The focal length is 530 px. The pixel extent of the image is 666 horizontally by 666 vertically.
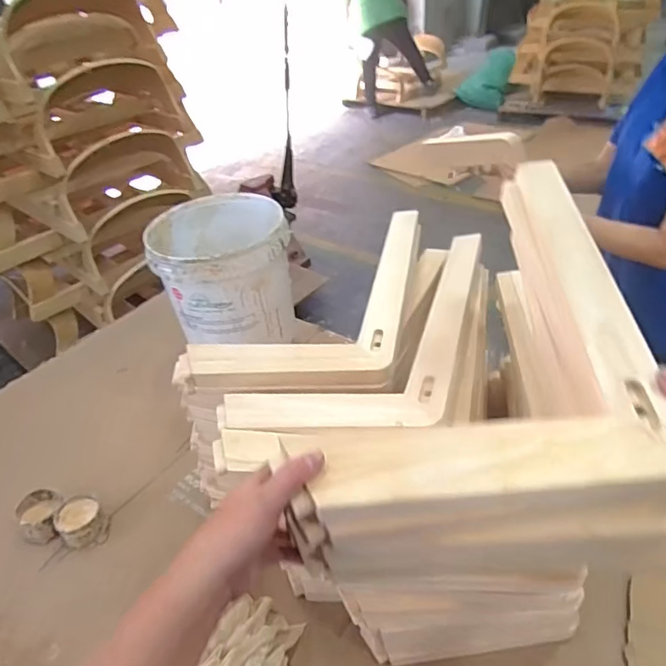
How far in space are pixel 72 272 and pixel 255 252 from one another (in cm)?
124.3

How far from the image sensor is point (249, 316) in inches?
45.30

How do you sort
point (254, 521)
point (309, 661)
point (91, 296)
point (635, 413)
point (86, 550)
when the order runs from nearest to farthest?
point (254, 521) → point (635, 413) → point (309, 661) → point (86, 550) → point (91, 296)

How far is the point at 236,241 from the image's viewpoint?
132.7 centimetres

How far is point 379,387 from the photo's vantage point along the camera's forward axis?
2.378ft

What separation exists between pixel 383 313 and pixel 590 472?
1.466 feet

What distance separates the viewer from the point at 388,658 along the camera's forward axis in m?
0.766

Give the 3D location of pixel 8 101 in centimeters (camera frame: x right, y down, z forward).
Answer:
(-93.6, -66.9, 152.8)

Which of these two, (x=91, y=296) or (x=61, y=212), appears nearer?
(x=61, y=212)

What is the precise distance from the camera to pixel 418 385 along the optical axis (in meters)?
0.674

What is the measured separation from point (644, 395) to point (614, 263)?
765 millimetres

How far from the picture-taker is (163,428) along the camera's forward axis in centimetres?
111.7

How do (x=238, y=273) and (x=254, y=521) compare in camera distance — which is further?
(x=238, y=273)

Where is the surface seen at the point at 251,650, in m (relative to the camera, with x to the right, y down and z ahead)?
(-0.117, 0.455, 0.759)

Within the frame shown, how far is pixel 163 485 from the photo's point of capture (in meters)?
1.057

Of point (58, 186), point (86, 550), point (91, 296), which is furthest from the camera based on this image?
point (91, 296)

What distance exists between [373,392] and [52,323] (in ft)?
5.736

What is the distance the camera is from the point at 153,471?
1075 millimetres

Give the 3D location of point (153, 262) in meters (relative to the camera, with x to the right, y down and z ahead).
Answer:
(-0.362, -0.143, 1.070)

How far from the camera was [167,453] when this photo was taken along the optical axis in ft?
3.579

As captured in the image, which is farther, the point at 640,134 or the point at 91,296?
the point at 91,296

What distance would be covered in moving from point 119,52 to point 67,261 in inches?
29.73

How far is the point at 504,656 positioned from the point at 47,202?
5.827ft
